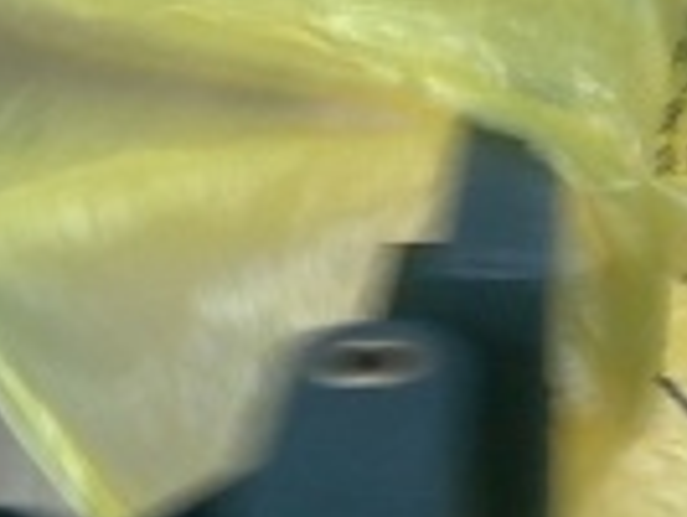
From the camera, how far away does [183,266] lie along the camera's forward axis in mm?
160

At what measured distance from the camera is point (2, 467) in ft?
1.454

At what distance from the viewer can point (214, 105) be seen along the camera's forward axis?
0.539 ft

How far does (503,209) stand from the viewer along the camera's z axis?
0.291 ft

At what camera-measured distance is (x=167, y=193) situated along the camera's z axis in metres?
0.162

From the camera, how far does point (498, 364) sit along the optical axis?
8.0cm

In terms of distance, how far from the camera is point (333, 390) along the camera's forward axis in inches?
2.82

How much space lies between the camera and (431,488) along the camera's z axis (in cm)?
6.2

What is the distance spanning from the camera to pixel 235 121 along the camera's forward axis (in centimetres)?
16.3
